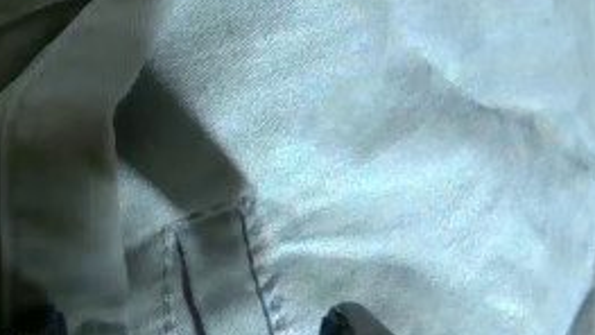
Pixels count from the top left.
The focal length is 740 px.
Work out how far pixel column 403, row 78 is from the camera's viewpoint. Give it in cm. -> I'd estimate 13.9cm.
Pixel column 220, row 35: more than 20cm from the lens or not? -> No
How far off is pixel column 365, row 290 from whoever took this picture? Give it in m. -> About 0.137m from the camera.
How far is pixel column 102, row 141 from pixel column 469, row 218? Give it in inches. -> ~3.5in
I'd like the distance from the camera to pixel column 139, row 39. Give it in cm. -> Depth: 9.6cm.
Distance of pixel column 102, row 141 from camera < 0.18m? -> Yes
